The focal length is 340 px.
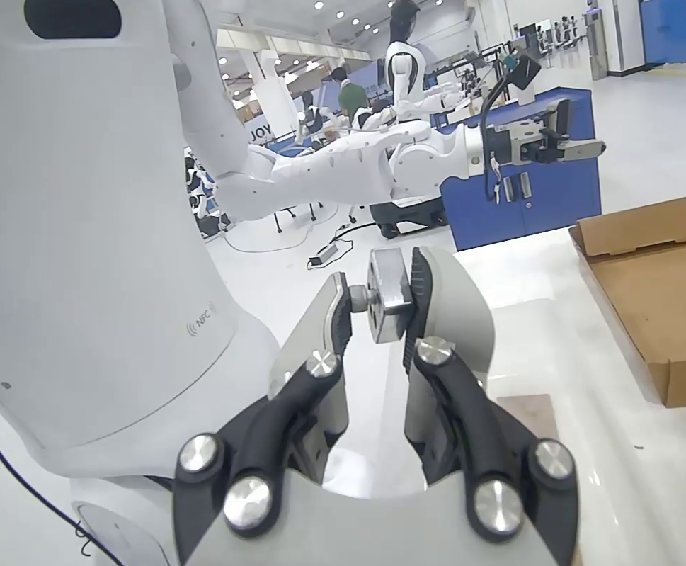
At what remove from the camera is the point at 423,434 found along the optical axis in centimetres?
9.3

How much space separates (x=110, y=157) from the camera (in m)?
0.242

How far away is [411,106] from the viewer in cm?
214.4

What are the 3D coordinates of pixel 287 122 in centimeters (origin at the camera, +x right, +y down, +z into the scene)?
(-86.6, -261.3, 547.4)

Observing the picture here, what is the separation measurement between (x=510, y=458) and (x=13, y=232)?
0.276 meters

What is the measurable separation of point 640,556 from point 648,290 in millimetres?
349

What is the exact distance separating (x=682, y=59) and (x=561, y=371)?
644.9 centimetres

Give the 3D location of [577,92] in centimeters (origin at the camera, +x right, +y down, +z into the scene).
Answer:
(96.8, -78.2, 127.4)

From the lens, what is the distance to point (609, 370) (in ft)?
1.206

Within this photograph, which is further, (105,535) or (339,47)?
(339,47)

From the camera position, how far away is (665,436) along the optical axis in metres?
0.286

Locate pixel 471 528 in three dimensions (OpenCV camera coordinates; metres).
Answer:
(0.022, 0.041, 0.055)

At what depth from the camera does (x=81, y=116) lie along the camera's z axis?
0.218 m

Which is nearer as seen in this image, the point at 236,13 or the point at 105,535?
the point at 105,535

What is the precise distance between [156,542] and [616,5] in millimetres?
7201

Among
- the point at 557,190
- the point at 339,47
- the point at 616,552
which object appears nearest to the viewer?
the point at 616,552

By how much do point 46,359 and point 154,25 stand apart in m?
0.264

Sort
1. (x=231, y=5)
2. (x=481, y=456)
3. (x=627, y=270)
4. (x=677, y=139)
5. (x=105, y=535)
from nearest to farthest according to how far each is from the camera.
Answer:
(x=481, y=456)
(x=105, y=535)
(x=627, y=270)
(x=677, y=139)
(x=231, y=5)

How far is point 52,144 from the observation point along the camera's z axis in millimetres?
207

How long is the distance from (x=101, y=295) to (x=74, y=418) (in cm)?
9.6

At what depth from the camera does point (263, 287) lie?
296.2cm

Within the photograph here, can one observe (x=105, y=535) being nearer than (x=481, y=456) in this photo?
No

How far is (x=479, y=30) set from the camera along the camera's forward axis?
5.510m
